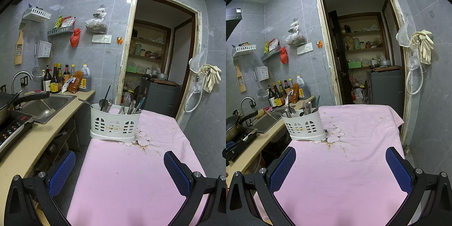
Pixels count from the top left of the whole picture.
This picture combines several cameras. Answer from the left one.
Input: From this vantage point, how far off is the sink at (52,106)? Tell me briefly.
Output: About 78.3 centimeters from the camera.
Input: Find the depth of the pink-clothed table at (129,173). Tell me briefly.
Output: Approximately 28.3 centimeters.
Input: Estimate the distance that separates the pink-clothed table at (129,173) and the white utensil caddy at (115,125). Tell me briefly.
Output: About 17.4 centimeters.
